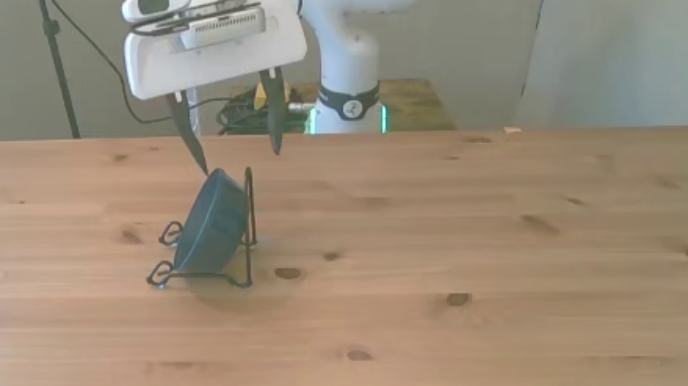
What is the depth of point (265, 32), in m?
0.665
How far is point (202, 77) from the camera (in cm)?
65.5
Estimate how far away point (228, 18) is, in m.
0.641
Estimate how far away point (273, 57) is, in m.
0.672
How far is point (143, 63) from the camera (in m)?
0.634
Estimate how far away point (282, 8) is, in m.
0.665
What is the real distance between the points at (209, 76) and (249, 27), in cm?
6.9
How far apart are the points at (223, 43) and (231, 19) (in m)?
0.026
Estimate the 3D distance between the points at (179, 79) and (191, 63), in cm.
2.1
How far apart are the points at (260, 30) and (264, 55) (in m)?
0.027
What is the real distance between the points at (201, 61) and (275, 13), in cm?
9.7
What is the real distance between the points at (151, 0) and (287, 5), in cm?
14.9
